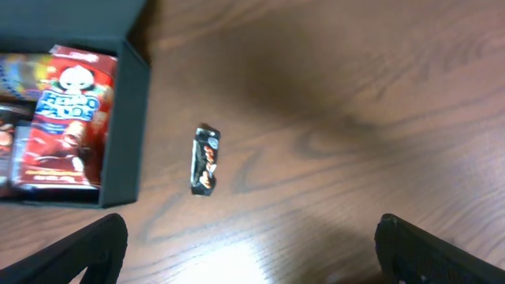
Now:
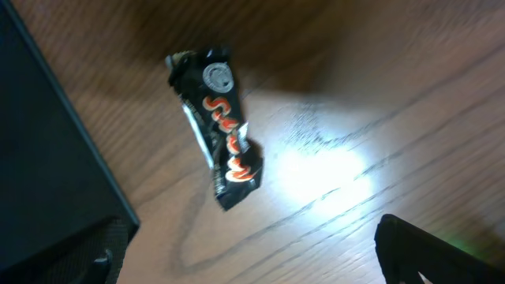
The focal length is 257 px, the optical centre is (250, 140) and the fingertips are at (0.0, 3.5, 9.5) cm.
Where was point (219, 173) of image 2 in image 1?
[197, 177]
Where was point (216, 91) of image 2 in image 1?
[210, 146]
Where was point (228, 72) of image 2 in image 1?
[217, 142]
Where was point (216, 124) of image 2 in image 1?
[205, 156]
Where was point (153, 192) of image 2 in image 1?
[154, 186]
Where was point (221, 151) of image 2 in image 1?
[202, 167]
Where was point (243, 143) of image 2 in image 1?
[210, 174]
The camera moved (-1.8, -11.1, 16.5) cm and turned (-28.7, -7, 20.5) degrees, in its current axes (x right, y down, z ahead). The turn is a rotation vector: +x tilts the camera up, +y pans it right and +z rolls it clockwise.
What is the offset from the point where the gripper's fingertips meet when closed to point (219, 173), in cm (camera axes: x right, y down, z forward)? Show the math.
In image 1: (197, 177)
Lens distortion: small
With the camera's turn undone = (197, 177) rotated by (28.7, 7, -20.5) degrees = (221, 59)
Shift in y = 59 − 173 = -114 px
Pixels from centre = 59 − 140 = -81 px
Depth = (focal length × move down − pixels from centre × move ahead) ÷ shift = (257 × (-11.1) − (-81) × 16.5) ÷ (-114) = (-2852.7 − (-1336.5)) ÷ (-114) = -1516.2 ÷ (-114) = 13.3 cm
Right of the camera = (x − centre x) × depth ÷ focal length = (219 − 250) × 13.3 ÷ 257 = -1.6 cm
Down from the camera = (y − centre y) × depth ÷ focal length = (173 − 140) × 13.3 ÷ 257 = 1.7 cm
From the fingertips = (right, down, depth) − fingertips = (-1.6, 1.7, 13.3) − (0.0, 3.5, 9.5) = (-1.6, -1.8, 3.8) cm
Would the fingertips close on that exact spot? no
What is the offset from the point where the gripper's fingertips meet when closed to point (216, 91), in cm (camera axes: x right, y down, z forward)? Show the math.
In image 1: (210, 146)
Lens distortion: small
With the camera's turn undone = (210, 146) rotated by (28.7, 7, -20.5) degrees = (219, 21)
Shift in y = 21 − 91 = -70 px
Pixels from centre = 21 − 140 = -119 px
Depth = (focal length × move down − pixels from centre × move ahead) ÷ shift = (257 × (-11.1) − (-119) × 16.5) ÷ (-70) = (-2852.7 − (-1963.5)) ÷ (-70) = -889.2 ÷ (-70) = 12.7 cm
Right of the camera = (x − centre x) × depth ÷ focal length = (216 − 250) × 12.7 ÷ 257 = -1.7 cm
Down from the camera = (y − centre y) × depth ÷ focal length = (91 − 140) × 12.7 ÷ 257 = -2.4 cm
From the fingertips = (right, down, depth) − fingertips = (-1.7, -2.4, 12.7) − (0.0, 3.5, 9.5) = (-1.7, -5.9, 3.2) cm
Would the fingertips close on that exact spot? no
